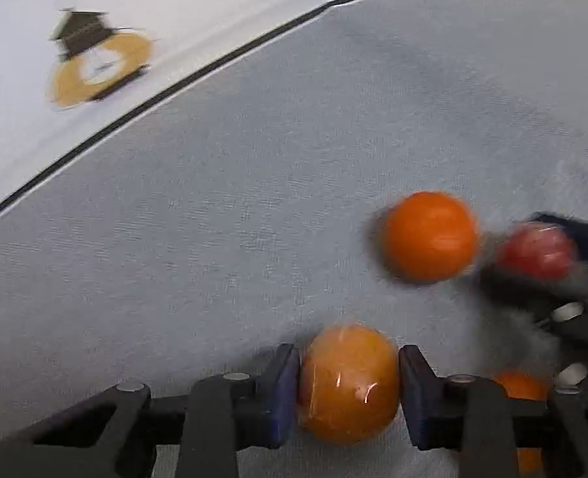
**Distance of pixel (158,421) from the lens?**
Approx. 9.2 cm

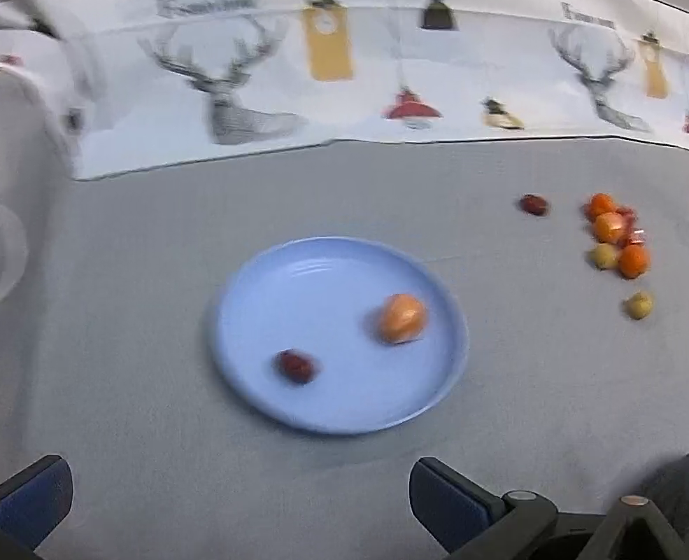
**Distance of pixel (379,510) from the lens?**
Approx. 32.4 cm

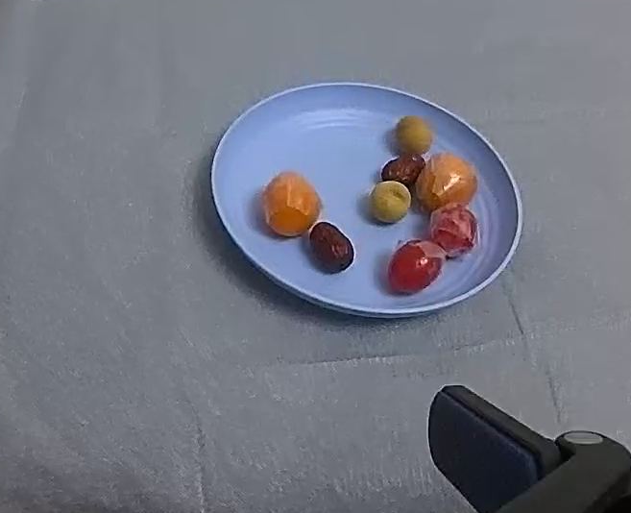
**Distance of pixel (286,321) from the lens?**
Approx. 40.1 cm

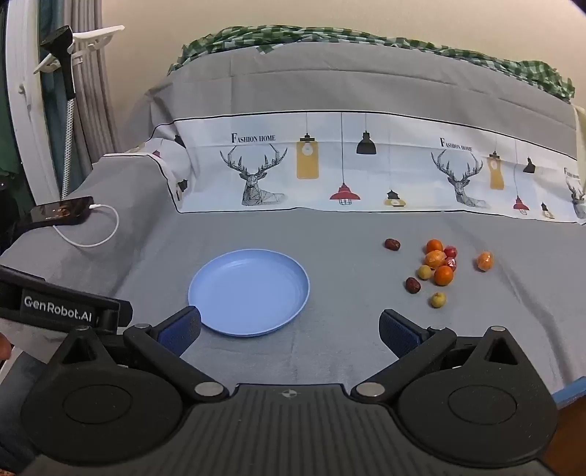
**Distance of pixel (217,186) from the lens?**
Approx. 74.5 cm

